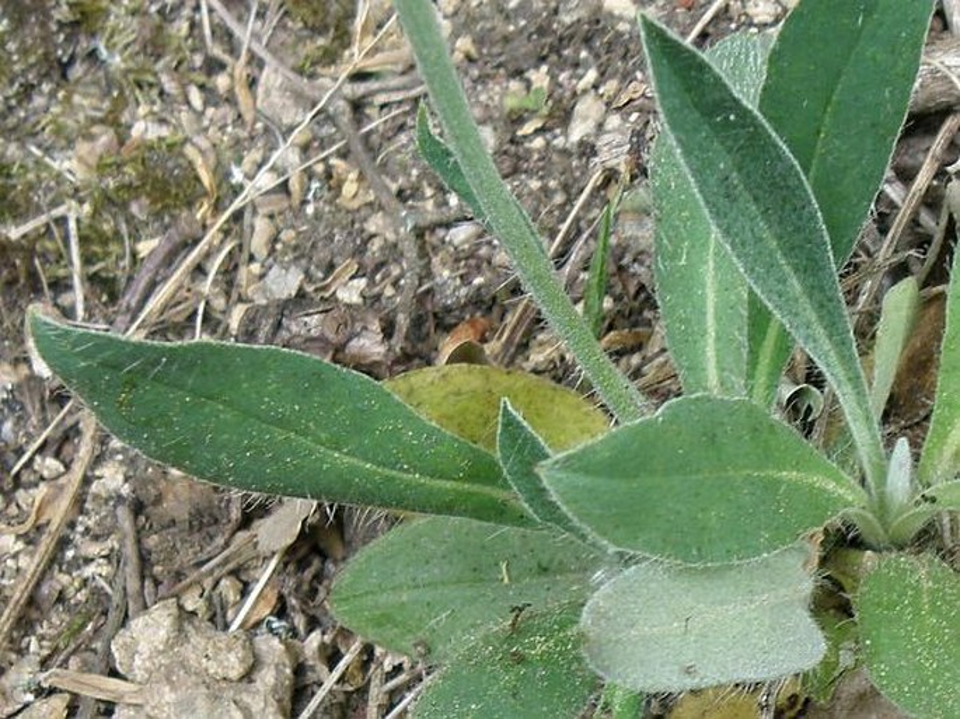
Of the two, the fuzzy leaf surface at (x=275, y=423) and the twig at (x=243, y=196), which is closest to the camera? The fuzzy leaf surface
What's the depth to the spot at pixel (x=440, y=88)? 22.7 centimeters
What is the depth value of the spot at pixel (x=28, y=523)? 32.5 centimeters
Can you tell how far the spot at pixel (x=44, y=593) is from the camera? 32.0 centimeters
please estimate depth for the spot at pixel (x=83, y=213) 34.5 centimeters
The spot at pixel (x=44, y=593) to the fuzzy leaf surface at (x=275, y=423), how far? 8.0 centimeters
